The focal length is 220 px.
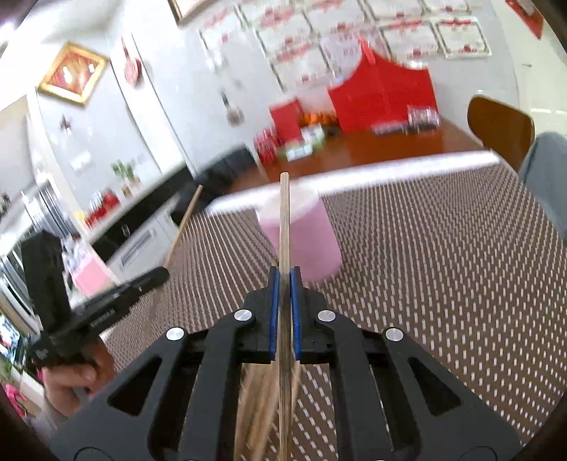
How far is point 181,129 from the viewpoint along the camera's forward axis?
49.78 inches

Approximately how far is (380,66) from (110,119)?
5.641ft

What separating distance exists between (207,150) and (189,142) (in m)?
0.159

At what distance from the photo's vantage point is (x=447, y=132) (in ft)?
1.578

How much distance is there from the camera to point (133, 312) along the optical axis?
0.365 m

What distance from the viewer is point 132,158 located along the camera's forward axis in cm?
128.9

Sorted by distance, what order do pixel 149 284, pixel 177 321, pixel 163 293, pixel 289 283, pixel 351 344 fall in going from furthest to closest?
pixel 163 293, pixel 177 321, pixel 149 284, pixel 289 283, pixel 351 344

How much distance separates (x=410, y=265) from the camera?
22.9cm

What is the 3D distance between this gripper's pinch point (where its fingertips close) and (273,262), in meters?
0.215

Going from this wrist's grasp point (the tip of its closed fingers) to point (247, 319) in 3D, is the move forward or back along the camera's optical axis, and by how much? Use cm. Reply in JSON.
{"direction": "back", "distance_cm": 5.1}

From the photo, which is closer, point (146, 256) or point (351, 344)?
point (351, 344)

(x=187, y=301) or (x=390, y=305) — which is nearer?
(x=390, y=305)

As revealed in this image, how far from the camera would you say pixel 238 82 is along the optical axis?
965mm

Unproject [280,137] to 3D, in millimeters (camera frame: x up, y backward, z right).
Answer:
(367, -939, -21)

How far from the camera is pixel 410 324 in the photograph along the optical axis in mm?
171

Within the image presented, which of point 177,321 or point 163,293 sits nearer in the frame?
point 177,321

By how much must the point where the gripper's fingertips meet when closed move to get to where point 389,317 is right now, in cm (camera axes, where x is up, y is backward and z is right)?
(-6.5, -6.1, 10.7)

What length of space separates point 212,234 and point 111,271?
33.07 inches

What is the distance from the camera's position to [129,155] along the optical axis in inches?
49.95

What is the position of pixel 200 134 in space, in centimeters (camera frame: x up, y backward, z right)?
(53.5, -124.2, -53.7)

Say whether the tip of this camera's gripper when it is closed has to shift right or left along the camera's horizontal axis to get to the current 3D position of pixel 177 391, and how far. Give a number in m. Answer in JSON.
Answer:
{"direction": "left", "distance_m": 0.034}

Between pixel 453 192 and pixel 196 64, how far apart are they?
132.5 centimetres

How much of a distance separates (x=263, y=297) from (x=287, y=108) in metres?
0.918

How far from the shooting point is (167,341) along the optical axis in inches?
2.41

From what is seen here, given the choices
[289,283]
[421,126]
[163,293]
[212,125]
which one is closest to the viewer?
[289,283]

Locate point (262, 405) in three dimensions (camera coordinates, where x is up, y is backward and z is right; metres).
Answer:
(-0.184, -0.156, -0.022)

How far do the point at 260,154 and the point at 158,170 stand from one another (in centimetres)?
114.9
